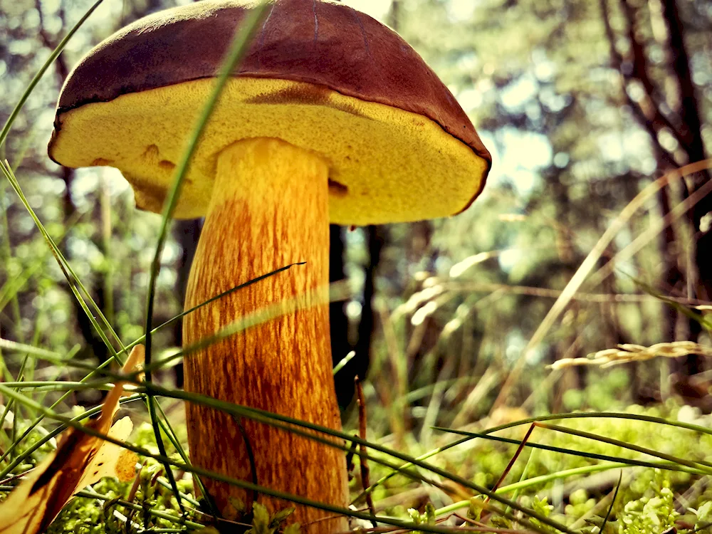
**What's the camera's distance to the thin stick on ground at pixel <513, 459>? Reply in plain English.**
The thin stick on ground at pixel <513, 459> is at a depth of 0.118 meters.

